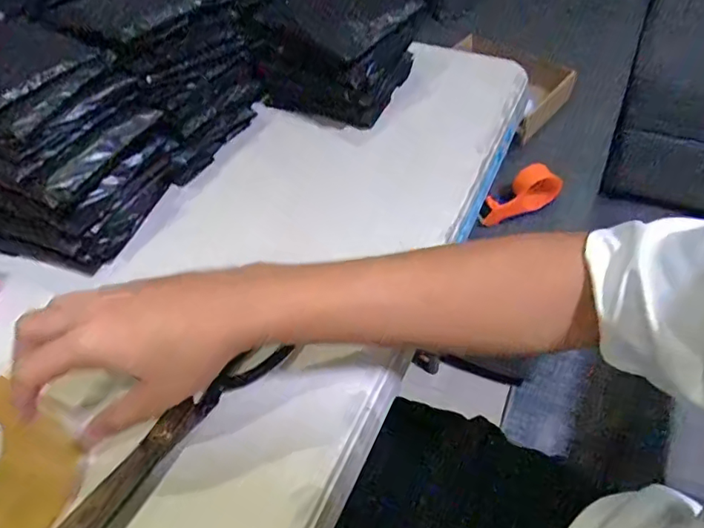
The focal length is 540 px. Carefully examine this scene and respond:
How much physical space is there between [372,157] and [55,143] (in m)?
0.309

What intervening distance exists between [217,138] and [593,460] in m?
0.528

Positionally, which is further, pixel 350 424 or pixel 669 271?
pixel 350 424

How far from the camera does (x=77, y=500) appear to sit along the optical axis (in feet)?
1.263

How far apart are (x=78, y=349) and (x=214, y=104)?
33.0 cm

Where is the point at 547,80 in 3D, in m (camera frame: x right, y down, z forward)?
(0.396, -0.371, 1.070)

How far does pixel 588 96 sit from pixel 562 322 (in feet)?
2.403

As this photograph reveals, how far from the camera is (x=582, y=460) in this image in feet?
1.828

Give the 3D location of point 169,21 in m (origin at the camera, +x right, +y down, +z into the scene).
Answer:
(-0.171, -0.229, 0.530)

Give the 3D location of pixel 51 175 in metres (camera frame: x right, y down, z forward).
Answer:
(-0.247, -0.073, 0.474)

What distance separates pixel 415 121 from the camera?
0.605 metres

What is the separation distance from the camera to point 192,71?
22.04 inches

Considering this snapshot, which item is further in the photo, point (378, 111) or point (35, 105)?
point (378, 111)

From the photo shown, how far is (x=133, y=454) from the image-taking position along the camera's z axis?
39.2cm

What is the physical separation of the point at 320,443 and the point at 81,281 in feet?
0.951

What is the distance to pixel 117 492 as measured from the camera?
38.2cm

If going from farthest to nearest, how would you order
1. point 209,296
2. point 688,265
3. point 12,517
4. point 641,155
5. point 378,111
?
point 641,155 → point 378,111 → point 12,517 → point 209,296 → point 688,265

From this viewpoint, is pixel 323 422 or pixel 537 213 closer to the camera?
pixel 323 422

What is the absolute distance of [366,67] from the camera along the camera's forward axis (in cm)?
57.8

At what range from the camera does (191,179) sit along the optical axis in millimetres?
603

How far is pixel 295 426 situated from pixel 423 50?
0.531 metres

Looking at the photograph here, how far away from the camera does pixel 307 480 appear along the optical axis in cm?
37.2

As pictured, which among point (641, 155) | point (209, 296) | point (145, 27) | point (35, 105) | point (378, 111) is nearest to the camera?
point (209, 296)
